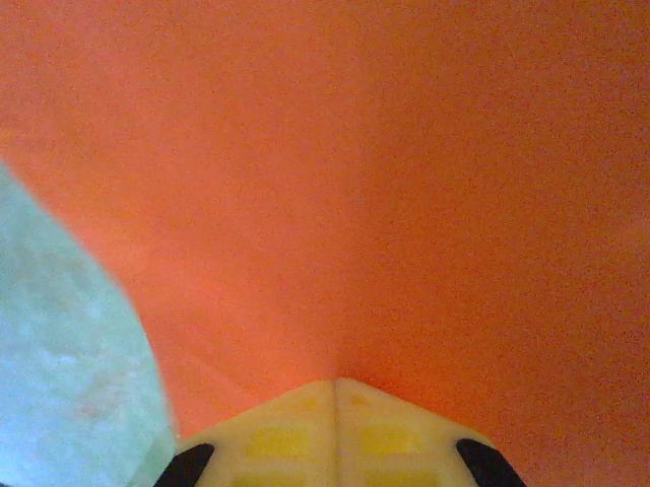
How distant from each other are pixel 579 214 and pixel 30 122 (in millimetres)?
182

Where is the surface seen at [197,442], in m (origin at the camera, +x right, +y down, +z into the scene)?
(-0.022, 0.033, 0.065)

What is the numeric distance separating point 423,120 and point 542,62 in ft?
0.083

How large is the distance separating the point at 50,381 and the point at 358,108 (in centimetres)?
27.1

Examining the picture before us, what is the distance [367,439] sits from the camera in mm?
69

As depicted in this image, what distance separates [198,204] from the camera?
0.129 metres

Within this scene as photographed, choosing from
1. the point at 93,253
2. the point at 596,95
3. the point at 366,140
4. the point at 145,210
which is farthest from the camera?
the point at 93,253

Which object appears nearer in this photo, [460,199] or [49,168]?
[460,199]

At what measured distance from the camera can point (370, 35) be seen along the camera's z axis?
8.6 cm

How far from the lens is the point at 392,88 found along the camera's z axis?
0.089 meters

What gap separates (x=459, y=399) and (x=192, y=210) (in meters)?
0.102

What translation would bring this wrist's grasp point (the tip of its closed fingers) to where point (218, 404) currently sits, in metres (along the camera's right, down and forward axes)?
(-0.051, 0.036, 0.085)

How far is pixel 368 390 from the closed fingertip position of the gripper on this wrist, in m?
0.013

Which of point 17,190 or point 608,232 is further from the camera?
point 17,190

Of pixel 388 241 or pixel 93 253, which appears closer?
pixel 388 241

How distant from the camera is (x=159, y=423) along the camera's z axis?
0.214 m

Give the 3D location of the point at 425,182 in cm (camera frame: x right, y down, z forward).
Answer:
(2.3, -1.5, 9.5)

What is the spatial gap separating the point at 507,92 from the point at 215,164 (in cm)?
8.1

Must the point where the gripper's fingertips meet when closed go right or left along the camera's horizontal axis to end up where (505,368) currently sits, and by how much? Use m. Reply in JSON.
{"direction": "right", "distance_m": 0.046}

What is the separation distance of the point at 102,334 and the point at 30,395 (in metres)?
0.138

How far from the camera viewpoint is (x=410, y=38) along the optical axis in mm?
83

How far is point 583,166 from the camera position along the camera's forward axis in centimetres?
8.1

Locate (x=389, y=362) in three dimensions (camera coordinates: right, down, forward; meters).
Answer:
(0.019, 0.036, 0.121)

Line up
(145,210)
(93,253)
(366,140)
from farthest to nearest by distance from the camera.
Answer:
(93,253)
(145,210)
(366,140)

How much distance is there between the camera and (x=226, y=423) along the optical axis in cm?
7.1

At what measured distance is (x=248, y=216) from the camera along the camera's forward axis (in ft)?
0.401

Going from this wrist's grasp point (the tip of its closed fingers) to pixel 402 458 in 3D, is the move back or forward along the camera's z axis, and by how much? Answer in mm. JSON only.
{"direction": "back", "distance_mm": 33}
